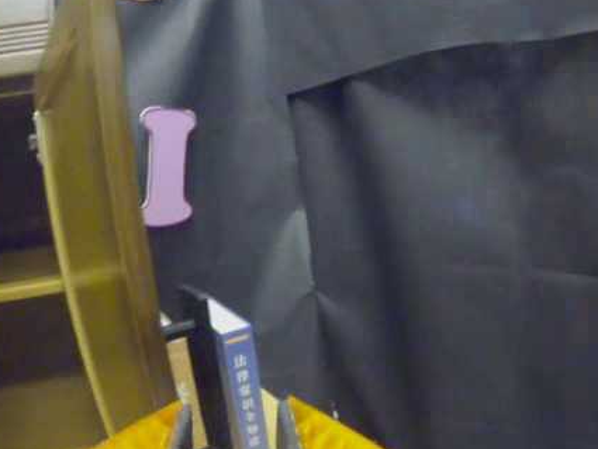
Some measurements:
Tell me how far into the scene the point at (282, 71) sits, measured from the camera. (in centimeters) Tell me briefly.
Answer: The point at (282, 71) is at a depth of 113.5 cm.
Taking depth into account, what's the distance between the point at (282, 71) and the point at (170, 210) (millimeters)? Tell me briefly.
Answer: Straight-line distance, the point at (282, 71) to the point at (170, 210): 508 mm.
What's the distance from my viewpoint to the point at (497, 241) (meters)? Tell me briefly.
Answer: Looking through the camera, the point at (497, 241) is about 0.676 m away.
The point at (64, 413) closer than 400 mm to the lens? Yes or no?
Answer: no
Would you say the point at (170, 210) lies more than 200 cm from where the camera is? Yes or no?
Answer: no
